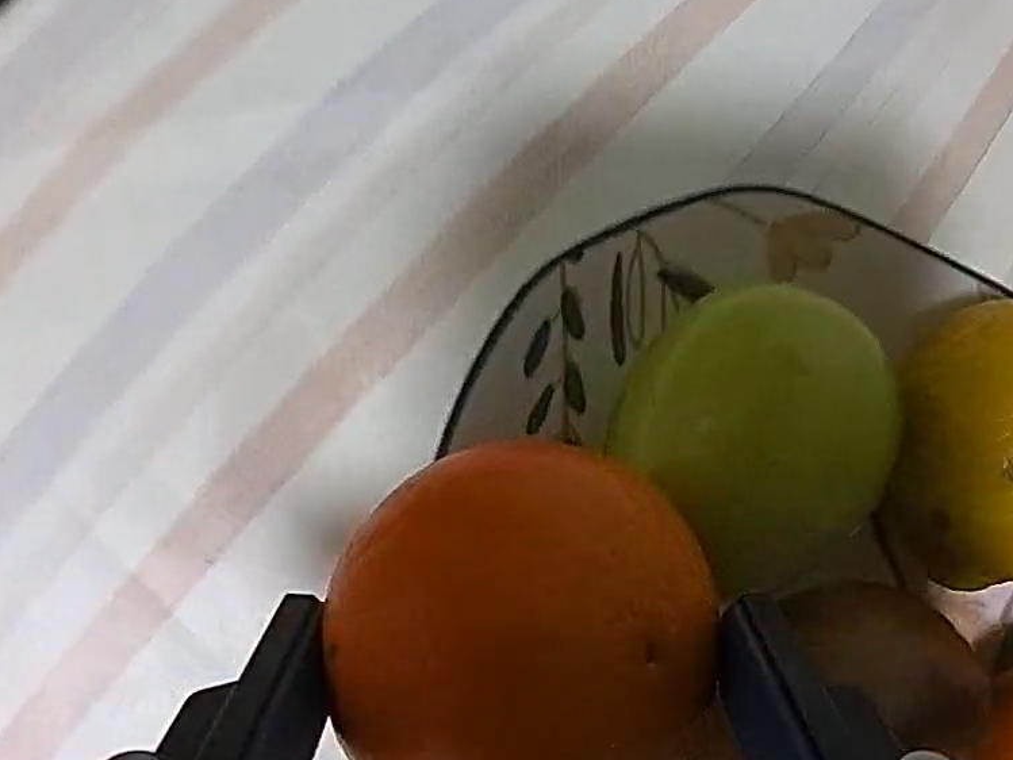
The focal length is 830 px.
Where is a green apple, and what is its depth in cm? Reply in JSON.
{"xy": [754, 425], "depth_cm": 13.6}
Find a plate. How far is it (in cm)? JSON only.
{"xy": [595, 268], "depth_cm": 16.7}
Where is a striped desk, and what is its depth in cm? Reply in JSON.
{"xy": [194, 176], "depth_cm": 18.3}
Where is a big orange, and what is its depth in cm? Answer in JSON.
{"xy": [522, 649], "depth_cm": 9.9}
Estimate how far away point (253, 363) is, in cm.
18.1
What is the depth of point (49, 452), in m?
0.172
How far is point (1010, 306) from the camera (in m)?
0.153
